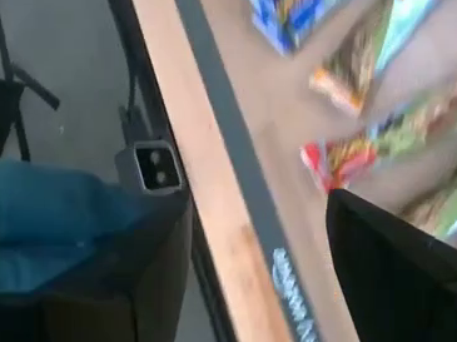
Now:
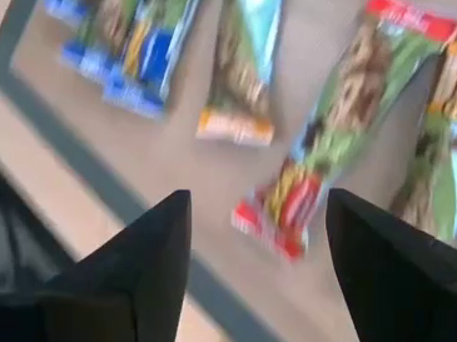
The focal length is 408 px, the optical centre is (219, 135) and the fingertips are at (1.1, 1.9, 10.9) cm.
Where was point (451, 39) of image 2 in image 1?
out of view
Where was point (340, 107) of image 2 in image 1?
[420, 116]
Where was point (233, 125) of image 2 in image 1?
[335, 90]
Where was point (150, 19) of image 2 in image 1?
out of view
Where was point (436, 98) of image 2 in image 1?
out of view
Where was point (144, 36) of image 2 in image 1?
out of view
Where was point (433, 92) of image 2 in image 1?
out of view
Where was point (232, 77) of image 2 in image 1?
[355, 56]
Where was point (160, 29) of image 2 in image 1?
out of view
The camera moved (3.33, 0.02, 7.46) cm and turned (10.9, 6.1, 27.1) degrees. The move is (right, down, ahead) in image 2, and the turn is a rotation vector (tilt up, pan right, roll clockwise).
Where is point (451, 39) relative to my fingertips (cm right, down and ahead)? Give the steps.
In image 1: out of view, so can't triangulate
Depth by eye ~ 17.0 cm
Right of the camera = (x - centre x) * depth / focal length = (451 - 219) * 17.0 / 408 = 9.7 cm
Down from the camera = (y - centre y) * depth / focal length = (39 - 135) * 17.0 / 408 = -4.0 cm
From the fingertips = (right, down, depth) - fingertips = (9.7, -4.0, 17.0) - (1.1, 1.9, 10.9) = (8.6, -5.9, 6.1) cm
Would closing now pinch that exact spot? no
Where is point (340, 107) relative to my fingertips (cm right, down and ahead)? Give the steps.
In image 1: (420, 116)
Lens distortion: small
With the camera's turn undone = (420, 116) rotated by (-10.9, -6.1, -27.1) degrees = (357, 115)
Disparity in x = 357 - 340 = 17 px
Pixels from centre = 357 - 219 = 138 px
Depth = (focal length * move right - pixels from centre * move ahead) / disparity = (408 * 3.33 - 138 * 7.46) / 17 = (1358.64 - 1029.48) / 17 = 329.16 / 17 = 19.4 cm
Right of the camera = (x - centre x) * depth / focal length = (340 - 219) * 19.4 / 408 = 5.8 cm
Down from the camera = (y - centre y) * depth / focal length = (107 - 135) * 19.4 / 408 = -1.3 cm
From the fingertips = (right, down, depth) - fingertips = (5.8, -1.3, 19.4) - (1.1, 1.9, 10.9) = (4.7, -3.2, 8.5) cm
Would closing now pinch that exact spot? no
